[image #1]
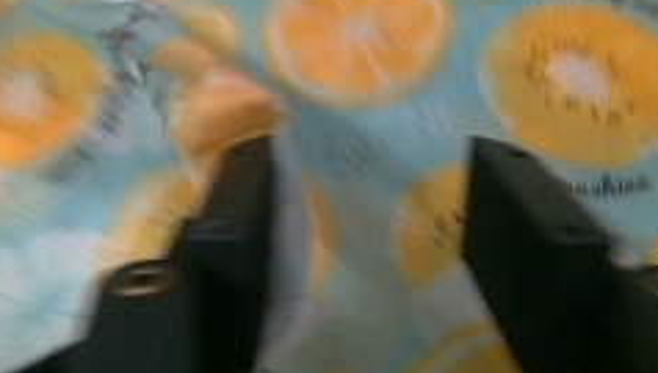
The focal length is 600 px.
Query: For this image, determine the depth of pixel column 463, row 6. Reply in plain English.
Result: In this image, the depth of pixel column 463, row 6 is roughly 15.8cm.
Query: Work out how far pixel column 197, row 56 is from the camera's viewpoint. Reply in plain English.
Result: Pixel column 197, row 56 appears at a camera distance of 15.5cm.
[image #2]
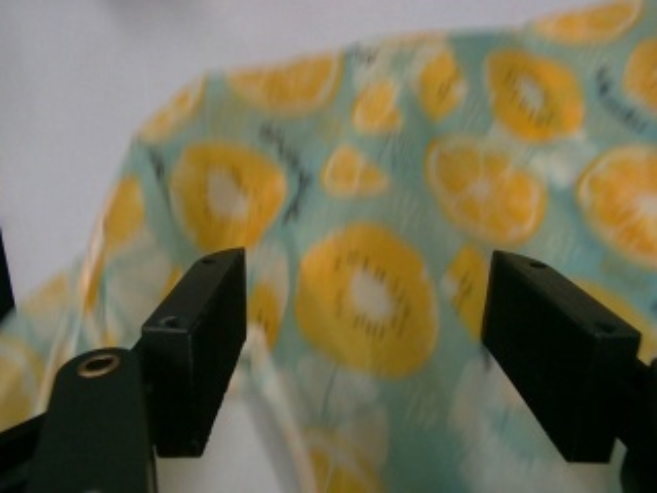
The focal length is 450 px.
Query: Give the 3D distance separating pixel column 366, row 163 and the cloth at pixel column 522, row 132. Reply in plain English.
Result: The real-world distance between pixel column 366, row 163 and the cloth at pixel column 522, row 132 is approximately 6.4cm.
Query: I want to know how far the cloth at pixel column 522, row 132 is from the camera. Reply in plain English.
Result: The distance between the lens and the cloth at pixel column 522, row 132 is 17.6cm.
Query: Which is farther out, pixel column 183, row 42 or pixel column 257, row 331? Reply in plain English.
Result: Seen from the camera, of pixel column 183, row 42 and pixel column 257, row 331 the further one is pixel column 183, row 42.
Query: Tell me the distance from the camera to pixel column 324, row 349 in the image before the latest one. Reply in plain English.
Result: The image puts pixel column 324, row 349 in the image before the latest one at a depth of 13.0cm.
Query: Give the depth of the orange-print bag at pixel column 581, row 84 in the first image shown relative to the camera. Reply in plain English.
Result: From the lens, the orange-print bag at pixel column 581, row 84 in the first image shown is about 14.3cm away.
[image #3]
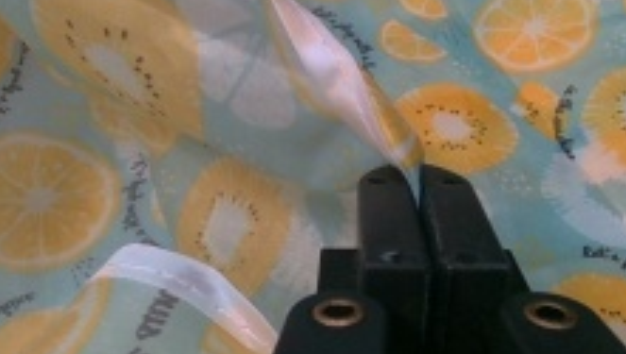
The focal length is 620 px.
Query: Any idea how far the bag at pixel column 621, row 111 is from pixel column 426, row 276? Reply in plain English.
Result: The distance separating the bag at pixel column 621, row 111 and pixel column 426, row 276 is roughly 16.3cm.
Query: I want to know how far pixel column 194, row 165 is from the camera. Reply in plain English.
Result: The distance from the camera to pixel column 194, row 165 is 18.3cm.
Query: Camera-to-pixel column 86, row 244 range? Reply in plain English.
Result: Pixel column 86, row 244 lies at roughly 20.2cm from the camera.
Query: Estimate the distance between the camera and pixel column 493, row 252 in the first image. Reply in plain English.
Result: The camera depth at pixel column 493, row 252 in the first image is 9.0cm.
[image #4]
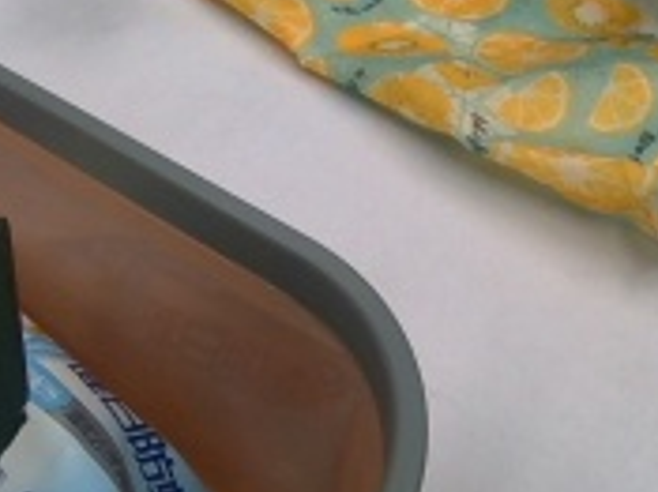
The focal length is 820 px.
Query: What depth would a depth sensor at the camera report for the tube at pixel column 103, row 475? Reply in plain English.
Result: Along the camera's viewing axis, the tube at pixel column 103, row 475 is 15.6cm out.
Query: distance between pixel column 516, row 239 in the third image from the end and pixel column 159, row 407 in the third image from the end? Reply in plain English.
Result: The actual distance between pixel column 516, row 239 in the third image from the end and pixel column 159, row 407 in the third image from the end is close to 13.2cm.
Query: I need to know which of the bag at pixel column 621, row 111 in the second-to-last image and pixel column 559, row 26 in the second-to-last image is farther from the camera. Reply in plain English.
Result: From the camera's viewpoint, the farther of the bag at pixel column 621, row 111 in the second-to-last image and pixel column 559, row 26 in the second-to-last image is pixel column 559, row 26 in the second-to-last image.
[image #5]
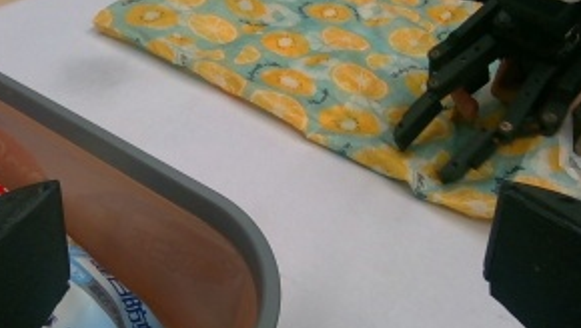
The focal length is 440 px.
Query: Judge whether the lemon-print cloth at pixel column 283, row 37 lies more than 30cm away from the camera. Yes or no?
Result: Yes
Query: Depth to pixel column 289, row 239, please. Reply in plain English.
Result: Pixel column 289, row 239 sits 24.5cm from the camera.
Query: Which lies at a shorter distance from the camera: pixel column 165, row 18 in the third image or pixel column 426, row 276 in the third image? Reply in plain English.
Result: Of pixel column 165, row 18 in the third image and pixel column 426, row 276 in the third image, nearest the camera position is pixel column 426, row 276 in the third image.
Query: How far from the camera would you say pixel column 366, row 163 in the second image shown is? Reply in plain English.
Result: In camera coordinates, pixel column 366, row 163 in the second image shown has a depth of 16.9cm.
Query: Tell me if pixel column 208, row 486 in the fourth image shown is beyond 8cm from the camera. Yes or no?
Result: Yes
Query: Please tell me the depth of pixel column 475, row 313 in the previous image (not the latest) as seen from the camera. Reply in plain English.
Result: Pixel column 475, row 313 in the previous image (not the latest) appears at a camera distance of 24.6cm.
